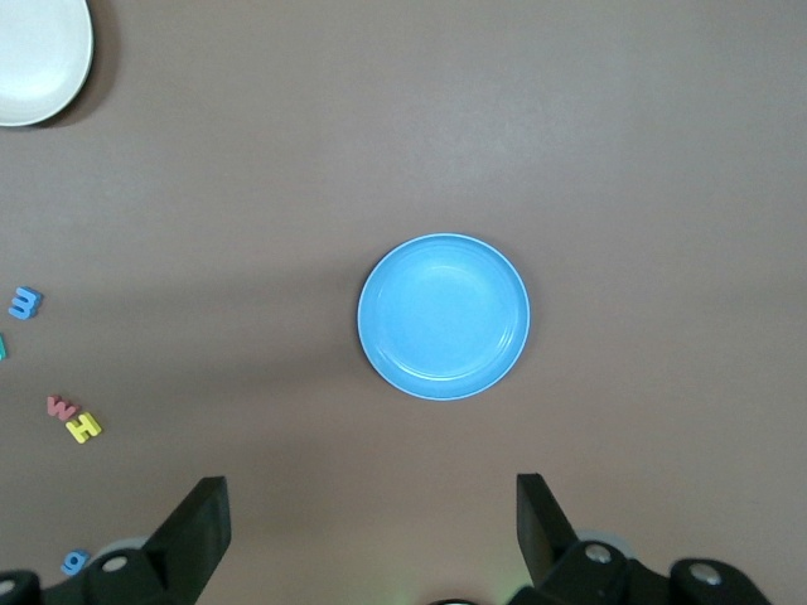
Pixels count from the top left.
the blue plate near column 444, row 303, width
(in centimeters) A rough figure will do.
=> 20
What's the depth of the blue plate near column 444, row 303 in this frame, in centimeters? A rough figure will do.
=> 58
